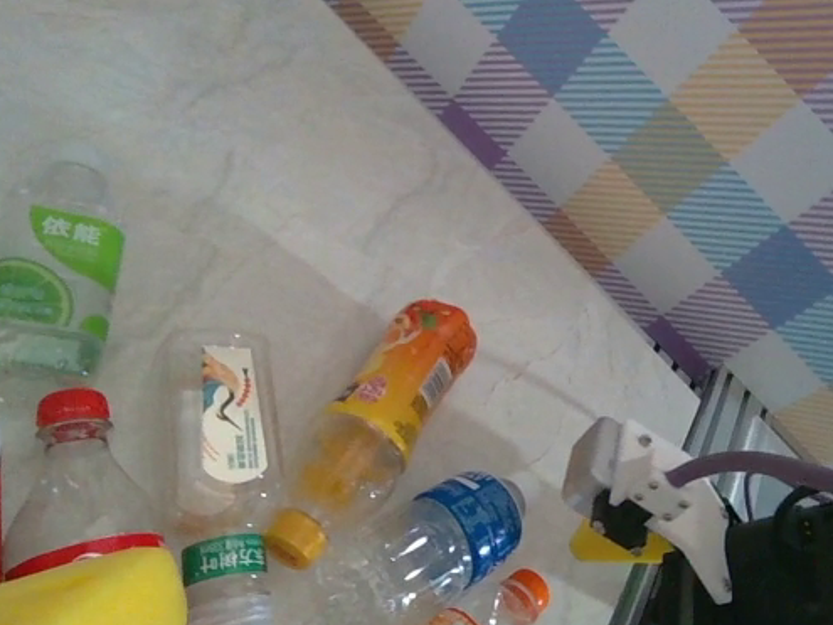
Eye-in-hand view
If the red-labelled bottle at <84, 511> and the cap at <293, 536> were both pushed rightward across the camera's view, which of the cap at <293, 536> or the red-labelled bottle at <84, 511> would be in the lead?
the cap
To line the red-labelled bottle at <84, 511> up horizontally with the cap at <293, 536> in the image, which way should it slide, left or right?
right
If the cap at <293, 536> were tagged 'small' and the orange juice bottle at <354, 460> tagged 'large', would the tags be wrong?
no
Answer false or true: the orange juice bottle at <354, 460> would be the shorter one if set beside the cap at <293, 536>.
false
